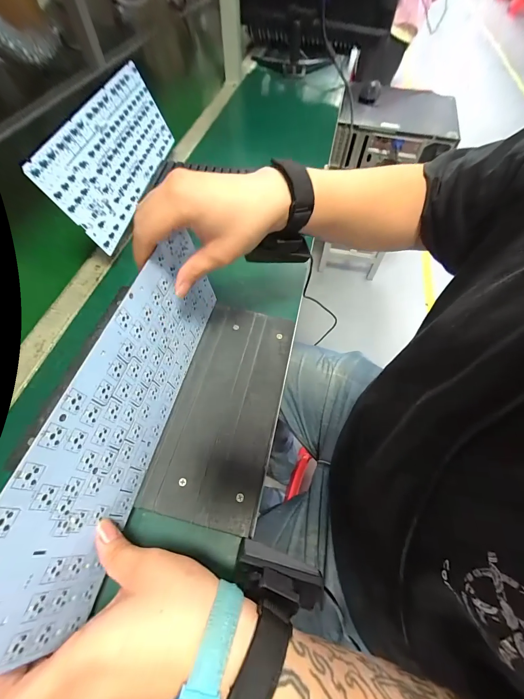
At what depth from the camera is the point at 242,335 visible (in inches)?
14.11

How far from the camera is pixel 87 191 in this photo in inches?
15.30

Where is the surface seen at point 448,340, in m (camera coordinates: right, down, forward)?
(0.153, -0.007, 0.231)

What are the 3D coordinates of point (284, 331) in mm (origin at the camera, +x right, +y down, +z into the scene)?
(29, -24, 370)

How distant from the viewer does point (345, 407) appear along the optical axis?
1.567 ft

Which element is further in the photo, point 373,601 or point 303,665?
point 373,601

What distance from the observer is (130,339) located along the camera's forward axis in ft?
0.777

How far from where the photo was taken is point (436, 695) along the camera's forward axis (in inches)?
7.64

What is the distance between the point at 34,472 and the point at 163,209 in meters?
0.199

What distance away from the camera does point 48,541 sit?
0.607ft

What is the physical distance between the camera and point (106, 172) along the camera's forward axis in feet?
1.388

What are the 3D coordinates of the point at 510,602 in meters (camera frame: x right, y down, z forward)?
(0.126, 0.128, 0.143)

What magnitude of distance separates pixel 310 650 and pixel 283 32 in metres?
1.399

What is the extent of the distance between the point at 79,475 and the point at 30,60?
1.189m

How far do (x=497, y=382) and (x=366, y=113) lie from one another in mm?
1154

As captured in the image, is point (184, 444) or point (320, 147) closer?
point (184, 444)

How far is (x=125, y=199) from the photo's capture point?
1.474 feet

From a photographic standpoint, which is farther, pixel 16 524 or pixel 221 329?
pixel 221 329

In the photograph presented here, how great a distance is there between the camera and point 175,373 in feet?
1.016

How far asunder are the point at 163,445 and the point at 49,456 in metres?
0.125

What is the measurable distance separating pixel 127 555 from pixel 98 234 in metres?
0.390

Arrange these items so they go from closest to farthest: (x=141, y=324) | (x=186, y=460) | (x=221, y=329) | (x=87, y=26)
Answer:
(x=141, y=324), (x=186, y=460), (x=221, y=329), (x=87, y=26)

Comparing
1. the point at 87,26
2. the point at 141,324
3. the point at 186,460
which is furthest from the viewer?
the point at 87,26
